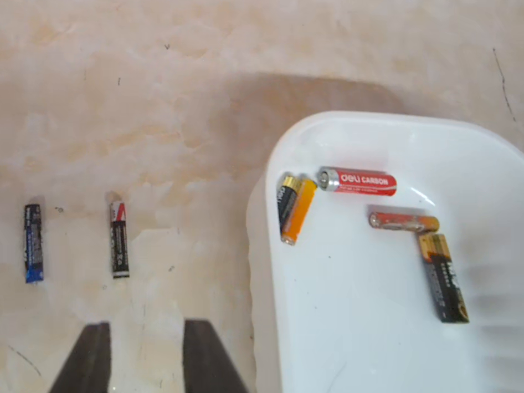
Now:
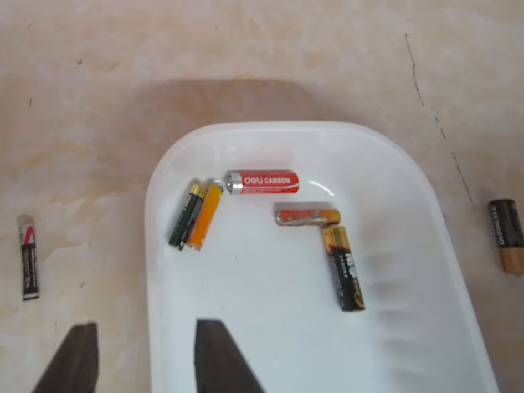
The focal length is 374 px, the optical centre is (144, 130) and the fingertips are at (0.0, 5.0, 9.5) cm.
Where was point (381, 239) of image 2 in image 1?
[485, 250]
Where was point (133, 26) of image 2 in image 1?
[220, 17]
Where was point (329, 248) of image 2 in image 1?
[427, 255]
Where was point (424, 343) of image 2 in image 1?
out of view
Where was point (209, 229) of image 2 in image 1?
[303, 224]
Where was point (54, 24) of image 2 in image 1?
[142, 7]
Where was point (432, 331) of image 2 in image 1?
out of view
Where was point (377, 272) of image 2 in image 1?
[480, 285]
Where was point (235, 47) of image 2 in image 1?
[321, 46]
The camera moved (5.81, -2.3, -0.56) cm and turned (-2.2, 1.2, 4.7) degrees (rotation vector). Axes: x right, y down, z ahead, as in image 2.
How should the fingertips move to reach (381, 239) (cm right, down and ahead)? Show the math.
In image 1: (485, 250)
Lens distortion: small
Corrected for the turn = (485, 250) rotated by (2.2, -1.2, -4.7) degrees = (475, 205)
Shift in x = 475 - 381 = 94 px
Pixels from centre = 475 - 144 = 331 px
Depth = (focal length * move right - pixels from centre * move ahead) / shift = (374 * 5.81 - 331 * (-0.56)) / 94 = (2172.94 - (-185.36)) / 94 = 2358.3 / 94 = 25.1 cm
Right of the camera ≈ 15.9 cm
Down from the camera ≈ 6.9 cm
From the fingertips = (right, down, depth) - fingertips = (15.9, 6.9, 25.1) - (0.0, 5.0, 9.5) = (15.9, 1.9, 15.6) cm
Is that point where the fingertips would close? no
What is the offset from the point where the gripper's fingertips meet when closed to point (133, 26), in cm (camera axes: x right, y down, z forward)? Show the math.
In image 1: (220, 17)
Lens distortion: small
Corrected for the turn = (220, 17) rotated by (2.2, -1.2, -4.7) degrees = (203, -4)
Shift in x = 203 - 133 = 70 px
Pixels from centre = 203 - 144 = 59 px
Depth = (focal length * move right - pixels from centre * move ahead) / shift = (374 * 5.81 - 59 * (-0.56)) / 70 = (2172.94 - (-33.04)) / 70 = 2205.98 / 70 = 31.5 cm
Right of the camera ≈ -0.9 cm
Down from the camera ≈ -8.1 cm
From the fingertips = (right, down, depth) - fingertips = (-0.9, -8.1, 31.5) - (0.0, 5.0, 9.5) = (-0.9, -13.1, 22.0) cm
Is that point where the fingertips would close? no
